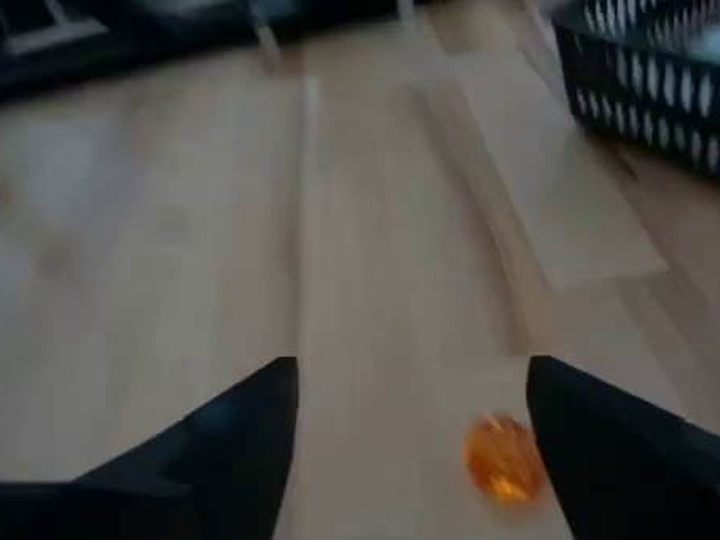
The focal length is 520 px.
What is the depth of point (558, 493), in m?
0.09
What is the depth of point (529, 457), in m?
0.15
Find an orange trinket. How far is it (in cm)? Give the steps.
Location: (504, 456)
Endpoints: (487, 414), (518, 506)
Size in the image = √((518 - 487)² + (506 - 414)²) = 97 px
Physical size ≈ 2.7 cm
Depth = focal length · physical size / size in the image = 520 · 2.7 / 97 = 14.5 cm
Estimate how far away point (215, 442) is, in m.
0.07
